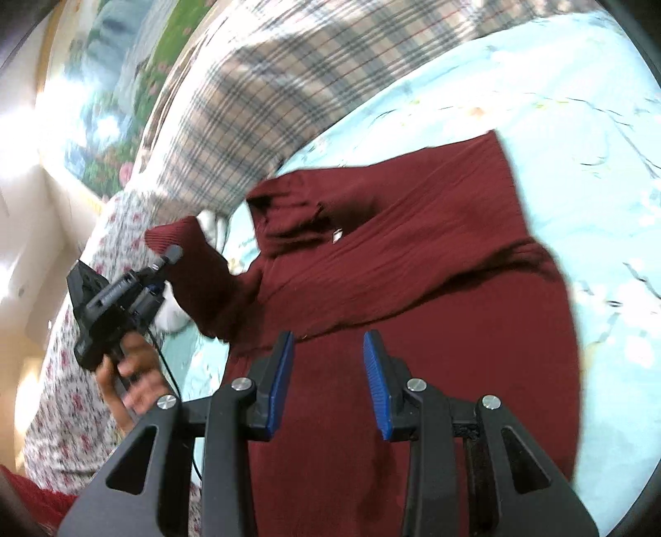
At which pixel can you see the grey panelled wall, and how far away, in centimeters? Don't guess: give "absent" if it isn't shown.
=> absent
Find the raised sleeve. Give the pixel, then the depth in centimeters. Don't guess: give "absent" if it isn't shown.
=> x=193, y=256, 23 centimetres
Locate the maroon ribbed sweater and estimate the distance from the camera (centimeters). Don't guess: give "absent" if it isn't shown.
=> x=413, y=269, 23 centimetres
